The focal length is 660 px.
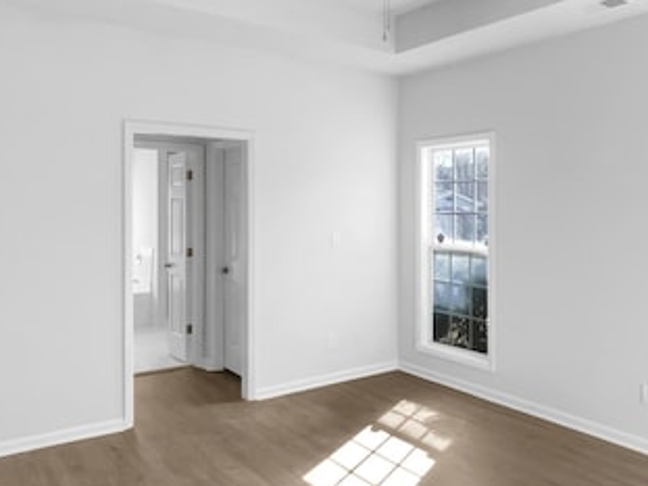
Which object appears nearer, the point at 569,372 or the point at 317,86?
the point at 569,372

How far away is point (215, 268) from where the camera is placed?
20.6ft

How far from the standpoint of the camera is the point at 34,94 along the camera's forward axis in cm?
423

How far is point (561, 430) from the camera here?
4290mm

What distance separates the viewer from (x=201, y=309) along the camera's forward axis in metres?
6.38

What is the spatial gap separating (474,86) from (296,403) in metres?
2.81

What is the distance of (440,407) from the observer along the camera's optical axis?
4.85 meters

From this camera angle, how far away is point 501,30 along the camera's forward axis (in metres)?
4.43

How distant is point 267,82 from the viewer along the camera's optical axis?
523 cm

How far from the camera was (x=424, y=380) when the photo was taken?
5624 millimetres

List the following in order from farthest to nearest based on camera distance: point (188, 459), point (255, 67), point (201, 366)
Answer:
point (201, 366) → point (255, 67) → point (188, 459)

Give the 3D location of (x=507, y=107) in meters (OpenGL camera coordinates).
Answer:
(1.36, 0.98, -4.92)

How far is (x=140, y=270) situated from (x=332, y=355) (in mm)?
4148

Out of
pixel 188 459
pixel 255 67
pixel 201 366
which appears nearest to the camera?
pixel 188 459

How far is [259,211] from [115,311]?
1347mm

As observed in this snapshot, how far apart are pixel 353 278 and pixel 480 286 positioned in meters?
1.11

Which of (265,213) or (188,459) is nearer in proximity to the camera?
(188,459)

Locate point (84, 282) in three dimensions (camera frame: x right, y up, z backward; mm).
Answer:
(-1528, -273, -4383)

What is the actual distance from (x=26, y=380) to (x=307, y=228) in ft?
7.75

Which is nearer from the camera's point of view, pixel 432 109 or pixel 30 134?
pixel 30 134

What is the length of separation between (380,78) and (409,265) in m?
1.65

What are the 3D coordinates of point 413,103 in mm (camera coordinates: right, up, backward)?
(793, 1186, -5855)

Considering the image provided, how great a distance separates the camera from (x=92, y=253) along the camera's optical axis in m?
4.41
